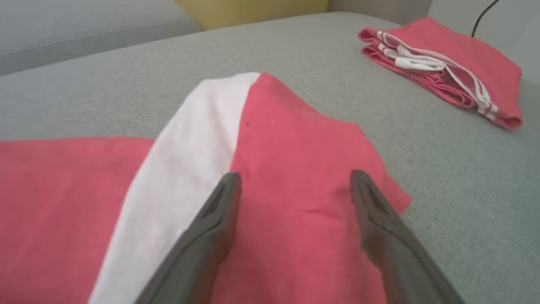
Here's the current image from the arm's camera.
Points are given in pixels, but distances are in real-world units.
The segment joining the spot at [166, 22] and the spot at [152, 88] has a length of 335 mm.
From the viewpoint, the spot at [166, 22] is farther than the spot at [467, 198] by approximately 321 mm.
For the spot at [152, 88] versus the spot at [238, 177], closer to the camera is the spot at [238, 177].
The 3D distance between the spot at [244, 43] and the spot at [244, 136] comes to 246 mm.
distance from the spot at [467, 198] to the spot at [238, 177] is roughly 184 mm
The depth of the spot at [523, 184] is 216 mm.
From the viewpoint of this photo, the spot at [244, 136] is 130 mm away.
